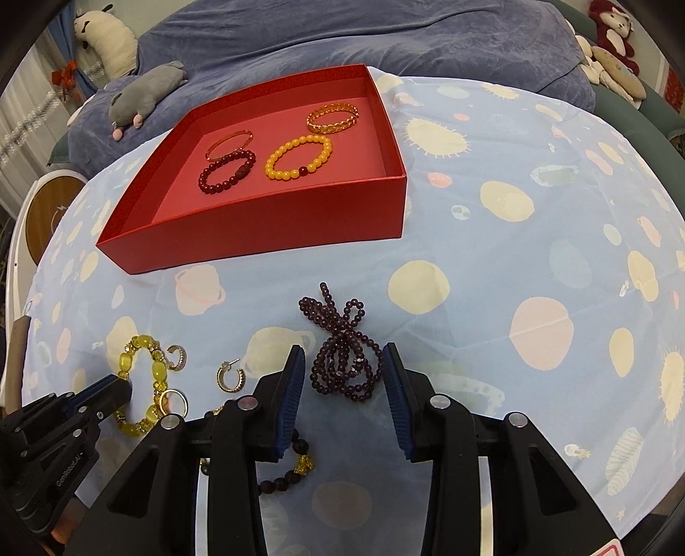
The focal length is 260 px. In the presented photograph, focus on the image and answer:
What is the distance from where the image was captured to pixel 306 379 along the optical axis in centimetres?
13.1

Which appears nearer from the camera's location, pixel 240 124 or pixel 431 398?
pixel 431 398

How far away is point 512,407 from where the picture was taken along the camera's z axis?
0.348 feet

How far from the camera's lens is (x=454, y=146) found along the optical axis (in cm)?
20.1

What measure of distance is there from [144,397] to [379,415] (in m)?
0.16

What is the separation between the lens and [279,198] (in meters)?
0.13

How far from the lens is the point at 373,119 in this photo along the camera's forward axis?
23.2 cm

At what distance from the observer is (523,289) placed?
134mm

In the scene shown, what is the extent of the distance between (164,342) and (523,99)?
52.9cm

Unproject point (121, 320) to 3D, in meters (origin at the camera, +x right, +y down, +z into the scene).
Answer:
(-0.190, 0.027, 0.167)

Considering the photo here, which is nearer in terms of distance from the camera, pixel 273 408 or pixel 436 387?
pixel 273 408

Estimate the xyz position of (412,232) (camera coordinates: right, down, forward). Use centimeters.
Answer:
(4.4, -3.5, 16.3)

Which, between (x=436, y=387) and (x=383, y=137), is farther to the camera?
(x=383, y=137)

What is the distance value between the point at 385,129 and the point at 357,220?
84 millimetres

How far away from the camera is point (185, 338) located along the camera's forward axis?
0.15 meters

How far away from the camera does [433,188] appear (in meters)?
0.18

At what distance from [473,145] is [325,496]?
0.29 m

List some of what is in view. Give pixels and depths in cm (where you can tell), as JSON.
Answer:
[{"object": "purple strand", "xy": [343, 355]}, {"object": "red box", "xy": [257, 231], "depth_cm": 15.0}]
